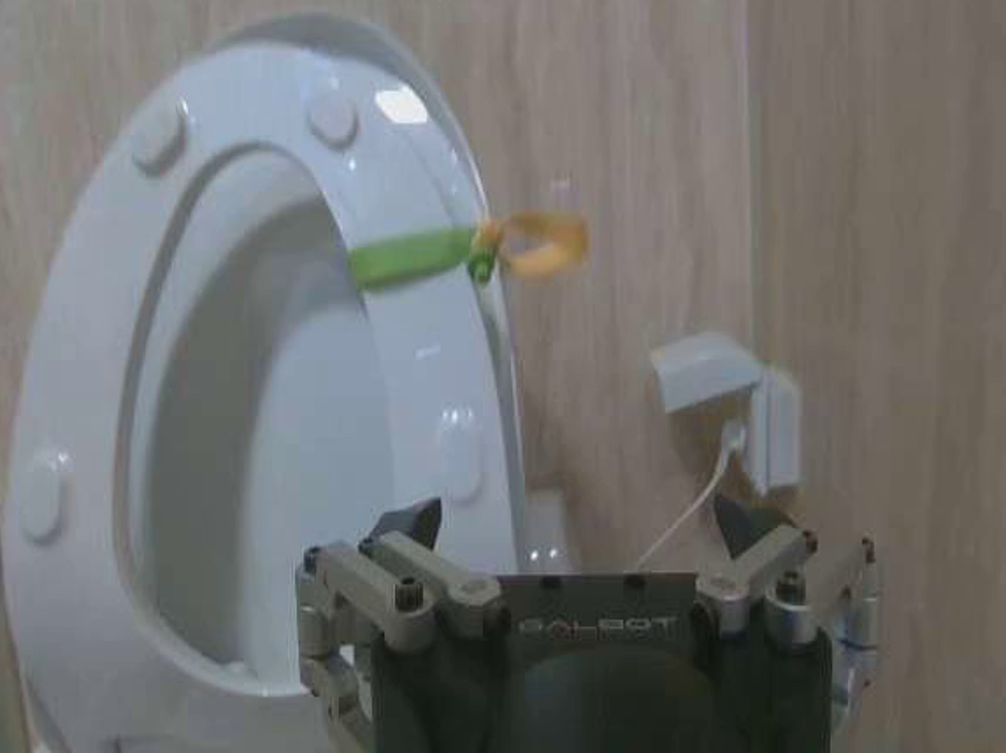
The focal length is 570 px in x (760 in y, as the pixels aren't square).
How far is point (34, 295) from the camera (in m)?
0.756
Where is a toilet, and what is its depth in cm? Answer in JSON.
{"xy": [230, 409], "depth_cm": 48.8}
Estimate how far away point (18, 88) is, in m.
0.740
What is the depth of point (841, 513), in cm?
56.3
